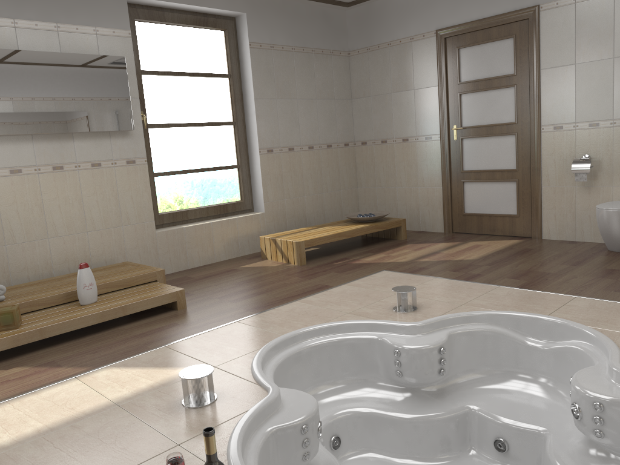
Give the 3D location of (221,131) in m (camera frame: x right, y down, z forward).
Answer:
(-0.90, -1.03, 5.46)

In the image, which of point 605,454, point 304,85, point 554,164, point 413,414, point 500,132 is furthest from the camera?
point 304,85

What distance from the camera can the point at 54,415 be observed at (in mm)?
2291

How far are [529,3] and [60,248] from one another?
15.0ft

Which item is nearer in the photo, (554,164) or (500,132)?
(554,164)

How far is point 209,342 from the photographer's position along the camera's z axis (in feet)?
9.91

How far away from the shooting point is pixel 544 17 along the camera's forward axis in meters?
4.79

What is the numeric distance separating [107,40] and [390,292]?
3063 mm

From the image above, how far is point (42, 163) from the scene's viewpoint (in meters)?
4.12

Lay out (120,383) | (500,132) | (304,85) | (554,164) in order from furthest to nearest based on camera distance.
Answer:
(304,85) > (500,132) > (554,164) > (120,383)

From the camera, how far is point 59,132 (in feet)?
13.5

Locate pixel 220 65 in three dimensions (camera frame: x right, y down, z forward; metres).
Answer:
(-0.90, -1.69, 5.41)

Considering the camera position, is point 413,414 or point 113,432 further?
point 413,414

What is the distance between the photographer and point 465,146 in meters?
5.58

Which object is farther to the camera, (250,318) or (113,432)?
(250,318)

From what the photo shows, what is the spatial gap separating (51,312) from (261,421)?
1.91 meters

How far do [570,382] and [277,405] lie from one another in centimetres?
132

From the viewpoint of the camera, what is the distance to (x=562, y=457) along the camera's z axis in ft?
7.76

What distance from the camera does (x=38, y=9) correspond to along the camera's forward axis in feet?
13.2

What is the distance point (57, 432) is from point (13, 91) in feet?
9.03

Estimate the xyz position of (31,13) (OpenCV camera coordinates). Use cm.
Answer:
(-208, -164, 400)

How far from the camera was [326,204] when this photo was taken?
6.31 metres

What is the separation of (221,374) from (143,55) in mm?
3379
